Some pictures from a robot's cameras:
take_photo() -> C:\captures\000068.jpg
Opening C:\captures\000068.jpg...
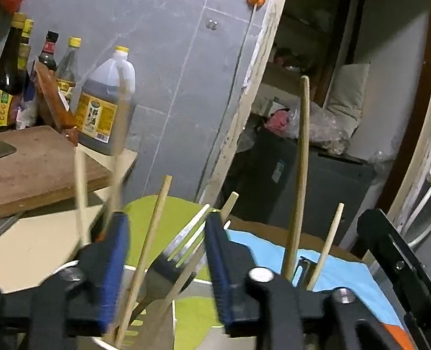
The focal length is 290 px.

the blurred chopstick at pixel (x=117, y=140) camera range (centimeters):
62.4
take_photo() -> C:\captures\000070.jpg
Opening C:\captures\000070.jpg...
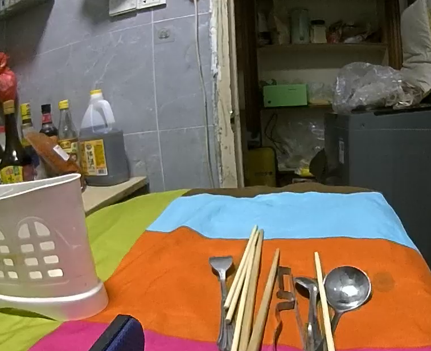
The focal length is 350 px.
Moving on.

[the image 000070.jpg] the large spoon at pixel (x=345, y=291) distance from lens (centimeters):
27.5
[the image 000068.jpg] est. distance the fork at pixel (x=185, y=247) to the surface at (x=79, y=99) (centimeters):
59.1
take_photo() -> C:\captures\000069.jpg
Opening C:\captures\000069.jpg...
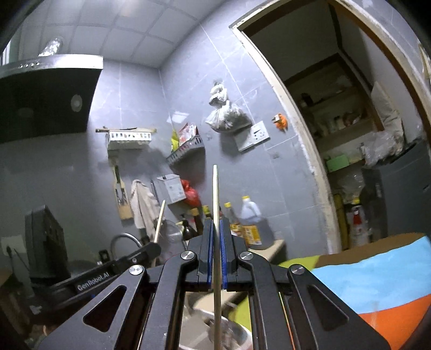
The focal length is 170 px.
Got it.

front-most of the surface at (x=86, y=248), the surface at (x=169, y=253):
surface at (x=86, y=248)
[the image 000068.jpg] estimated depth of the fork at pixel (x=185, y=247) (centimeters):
16.4
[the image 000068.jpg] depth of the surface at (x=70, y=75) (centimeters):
63.3
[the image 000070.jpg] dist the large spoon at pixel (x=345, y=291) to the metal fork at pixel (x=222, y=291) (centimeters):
11.4
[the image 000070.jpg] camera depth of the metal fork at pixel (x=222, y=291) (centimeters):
31.7
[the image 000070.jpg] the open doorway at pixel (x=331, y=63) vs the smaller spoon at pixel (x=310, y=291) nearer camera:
smaller spoon
